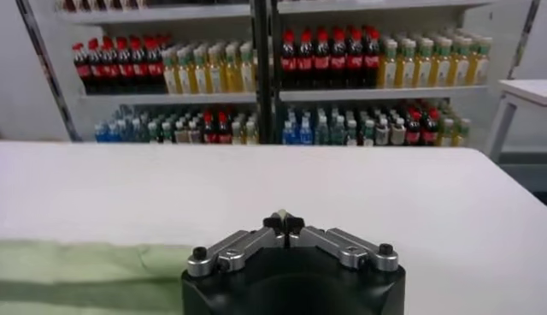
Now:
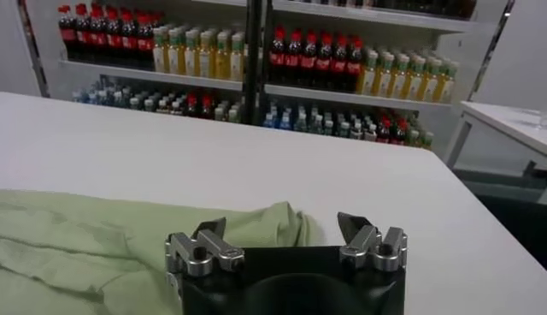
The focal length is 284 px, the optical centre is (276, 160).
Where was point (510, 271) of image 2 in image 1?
out of view
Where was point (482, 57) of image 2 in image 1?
[521, 27]
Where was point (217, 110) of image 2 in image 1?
[234, 125]
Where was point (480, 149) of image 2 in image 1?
[527, 127]
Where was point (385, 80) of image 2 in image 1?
[409, 70]
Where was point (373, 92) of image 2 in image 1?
[396, 83]
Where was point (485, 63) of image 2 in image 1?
[525, 34]
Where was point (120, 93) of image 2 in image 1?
[138, 120]
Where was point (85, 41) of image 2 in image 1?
[100, 74]
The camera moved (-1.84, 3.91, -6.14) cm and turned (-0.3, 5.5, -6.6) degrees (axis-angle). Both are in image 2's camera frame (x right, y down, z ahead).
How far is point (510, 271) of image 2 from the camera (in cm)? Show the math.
Same point in image 1: out of view, so can't triangulate
Depth ≈ 35.7 cm
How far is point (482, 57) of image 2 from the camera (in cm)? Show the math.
Same point in image 1: (521, 27)
Lens distortion: small
Without the rotation = (521, 27) rotated by (0.3, -5.5, 6.6) degrees = (490, 61)
Shift in x = 490 - 482 = 8 px, too small to triangulate
Depth ≈ 115.8 cm
